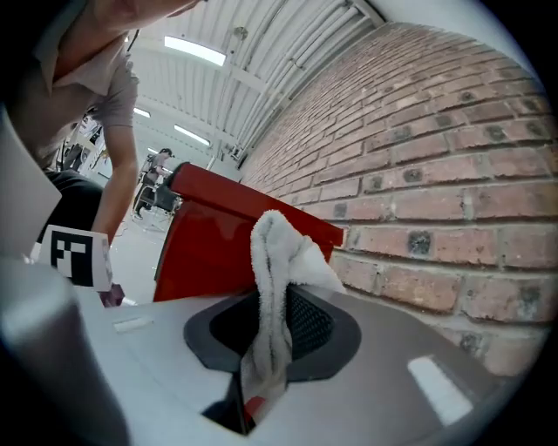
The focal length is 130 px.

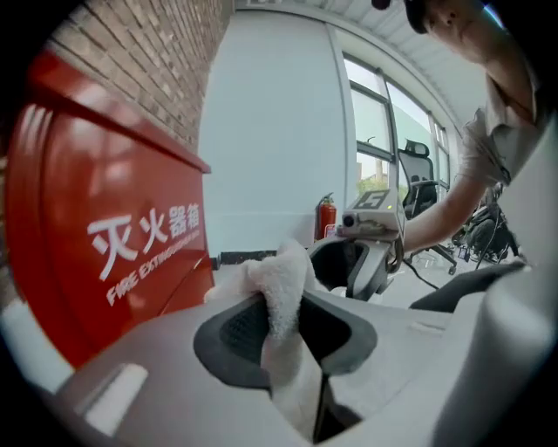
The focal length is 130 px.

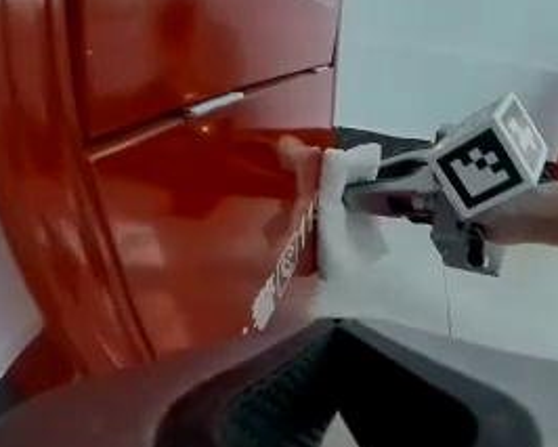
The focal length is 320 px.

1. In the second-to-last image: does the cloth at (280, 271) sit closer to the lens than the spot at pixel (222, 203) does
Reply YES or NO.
YES
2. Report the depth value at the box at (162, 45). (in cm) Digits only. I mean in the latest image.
8.5
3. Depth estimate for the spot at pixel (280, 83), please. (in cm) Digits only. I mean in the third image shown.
17.7
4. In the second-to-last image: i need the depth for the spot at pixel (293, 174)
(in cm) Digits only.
84.8
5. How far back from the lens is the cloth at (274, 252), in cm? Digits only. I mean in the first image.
10.2
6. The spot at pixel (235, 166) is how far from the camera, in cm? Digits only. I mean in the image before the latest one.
77.7
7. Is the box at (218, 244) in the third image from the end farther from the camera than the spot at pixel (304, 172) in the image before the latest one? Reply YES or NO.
NO
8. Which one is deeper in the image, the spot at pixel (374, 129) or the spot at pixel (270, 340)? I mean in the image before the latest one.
spot at pixel (374, 129)
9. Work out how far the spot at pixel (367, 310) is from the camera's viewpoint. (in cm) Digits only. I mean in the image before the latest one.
5.8
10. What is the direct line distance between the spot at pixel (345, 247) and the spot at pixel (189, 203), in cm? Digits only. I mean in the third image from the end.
25.9
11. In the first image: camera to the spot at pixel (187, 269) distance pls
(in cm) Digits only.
8.8
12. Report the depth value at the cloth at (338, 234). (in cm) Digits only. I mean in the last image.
35.9
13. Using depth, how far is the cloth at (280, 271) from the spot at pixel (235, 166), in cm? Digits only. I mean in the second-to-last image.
84.3
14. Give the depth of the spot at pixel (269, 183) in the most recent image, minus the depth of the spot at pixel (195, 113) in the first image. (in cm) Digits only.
-241.9
